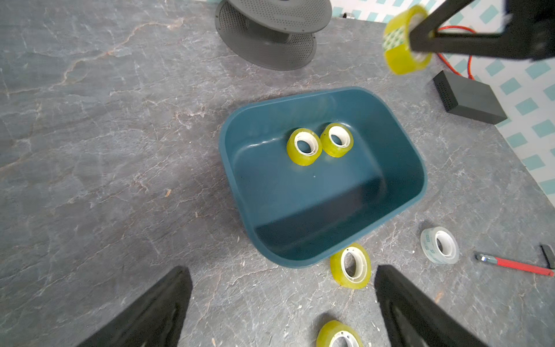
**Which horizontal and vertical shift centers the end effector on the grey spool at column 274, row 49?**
left: 0.9 cm; up: 10.8 cm

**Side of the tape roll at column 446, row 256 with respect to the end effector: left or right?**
right

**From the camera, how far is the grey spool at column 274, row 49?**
about 35.5 cm

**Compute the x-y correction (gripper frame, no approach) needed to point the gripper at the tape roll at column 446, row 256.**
right: 23.2 cm; down: 13.7 cm

